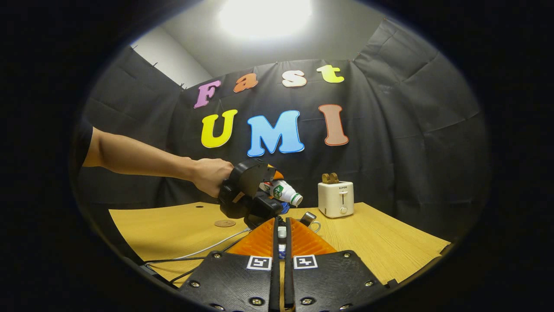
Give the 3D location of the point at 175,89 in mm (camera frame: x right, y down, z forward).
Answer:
(-1162, -911, 1040)

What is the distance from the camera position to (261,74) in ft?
3.441

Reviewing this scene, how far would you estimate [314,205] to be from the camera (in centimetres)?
74.6

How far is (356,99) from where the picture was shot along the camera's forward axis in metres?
0.762

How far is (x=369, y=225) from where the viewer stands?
329 millimetres

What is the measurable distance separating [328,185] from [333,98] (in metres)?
0.691

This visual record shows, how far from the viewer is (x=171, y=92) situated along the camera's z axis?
97.2cm

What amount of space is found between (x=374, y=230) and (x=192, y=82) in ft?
7.981

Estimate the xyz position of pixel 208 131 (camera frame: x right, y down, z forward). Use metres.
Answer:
(-0.516, -0.243, 0.926)

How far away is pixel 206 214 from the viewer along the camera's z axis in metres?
0.599

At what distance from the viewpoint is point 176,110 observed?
1.037 meters

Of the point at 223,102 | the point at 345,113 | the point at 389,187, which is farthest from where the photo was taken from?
the point at 223,102

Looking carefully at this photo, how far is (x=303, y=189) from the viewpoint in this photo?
77.0 cm

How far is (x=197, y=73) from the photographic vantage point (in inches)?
59.79

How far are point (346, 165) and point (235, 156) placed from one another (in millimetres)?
692

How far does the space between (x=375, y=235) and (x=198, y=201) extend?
108.1cm

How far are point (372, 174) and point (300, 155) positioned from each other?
0.453 meters

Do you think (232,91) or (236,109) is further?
(232,91)

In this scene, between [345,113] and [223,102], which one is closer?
[345,113]

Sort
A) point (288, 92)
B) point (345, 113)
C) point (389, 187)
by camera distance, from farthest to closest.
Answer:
point (288, 92)
point (345, 113)
point (389, 187)

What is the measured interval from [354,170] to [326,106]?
1.630ft

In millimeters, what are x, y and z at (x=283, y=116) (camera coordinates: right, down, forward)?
(39, -323, 857)

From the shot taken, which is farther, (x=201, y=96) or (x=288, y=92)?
(x=201, y=96)
